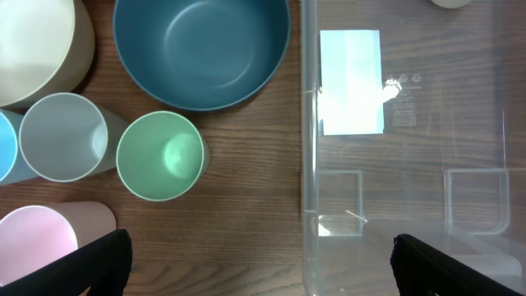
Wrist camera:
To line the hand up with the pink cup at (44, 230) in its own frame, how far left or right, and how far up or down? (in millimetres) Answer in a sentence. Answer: To center the pink cup at (44, 230) on the tool axis, the gripper moves 226 mm to the left and 123 mm down.
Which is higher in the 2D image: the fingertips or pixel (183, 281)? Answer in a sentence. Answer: In the 2D image, the fingertips appear higher than pixel (183, 281).
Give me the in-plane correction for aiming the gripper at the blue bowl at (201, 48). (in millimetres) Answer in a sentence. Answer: Lining up the fingers on the blue bowl at (201, 48) means moving them 74 mm to the left and 41 mm up.
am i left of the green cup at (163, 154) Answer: Nope.
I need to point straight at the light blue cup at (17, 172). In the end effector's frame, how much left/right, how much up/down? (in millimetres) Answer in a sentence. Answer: The alignment correction needed for the light blue cup at (17, 172) in the gripper's frame is 219 mm to the left and 49 mm down.
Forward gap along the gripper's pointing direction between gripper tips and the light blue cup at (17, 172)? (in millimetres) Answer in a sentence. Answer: Counting only the direction the gripper points, the light blue cup at (17, 172) is ahead of the jaw tips by 130 mm.
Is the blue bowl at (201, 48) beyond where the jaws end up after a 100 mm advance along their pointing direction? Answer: Yep.
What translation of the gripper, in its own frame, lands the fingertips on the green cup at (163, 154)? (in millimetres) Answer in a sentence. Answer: In the end effector's own frame, reaching the green cup at (163, 154) takes a move of 116 mm to the left, 68 mm down and 200 mm forward.
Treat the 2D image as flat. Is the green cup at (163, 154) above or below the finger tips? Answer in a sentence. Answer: The green cup at (163, 154) appears above the finger tips in the 2D image.
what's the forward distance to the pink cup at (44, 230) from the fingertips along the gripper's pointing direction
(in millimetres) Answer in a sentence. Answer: Along where the gripper points, the separation between its tips and the pink cup at (44, 230) is 136 mm.
